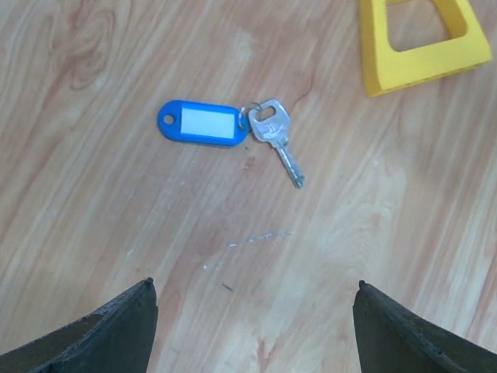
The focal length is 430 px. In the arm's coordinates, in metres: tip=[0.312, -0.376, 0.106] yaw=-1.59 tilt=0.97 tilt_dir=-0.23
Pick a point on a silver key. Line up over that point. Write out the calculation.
Silver key: pixel (270, 128)
Where the gripper would land: (206, 280)
Error right in the picture ≈ 0.034 m
Error up in the picture ≈ 0.087 m
Picture right, in the arm's axes = (cos(yaw), sin(yaw)) = (cos(-1.59), sin(-1.59)) = (-0.019, -1.000)
Picture up, in the arm's axes = (-sin(yaw), cos(yaw)) = (1.000, -0.019)
Move = error right · picture right + error up · picture up = 0.034 · (-0.019, -1.000) + 0.087 · (1.000, -0.019) = (0.086, -0.036) m
New position = tip + move = (0.312, -0.376) + (0.086, -0.036) = (0.398, -0.412) m
Length of the move = √(0.086² + (-0.036)²) = 0.093 m
Lined up to begin with (within 0.02 m)? 0.093 ≥ 0.02, so no
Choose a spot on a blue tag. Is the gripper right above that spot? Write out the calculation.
Blue tag: pixel (206, 123)
Where the gripper would land: (206, 280)
Error right in the picture ≈ -0.004 m
Error up in the picture ≈ 0.084 m
Picture right, in the arm's axes = (cos(yaw), sin(yaw)) = (cos(-1.59), sin(-1.59)) = (-0.019, -1.000)
Picture up, in the arm's axes = (-sin(yaw), cos(yaw)) = (1.000, -0.019)
Move = error right · picture right + error up · picture up = -0.004 · (-0.019, -1.000) + 0.084 · (1.000, -0.019) = (0.084, 0.002) m
New position = tip + move = (0.312, -0.376) + (0.084, 0.002) = (0.396, -0.374) m
Length of the move = √(0.084² + 0.002²) = 0.084 m
Lined up (within 0.02 m)? 0.084 ≥ 0.02, so no
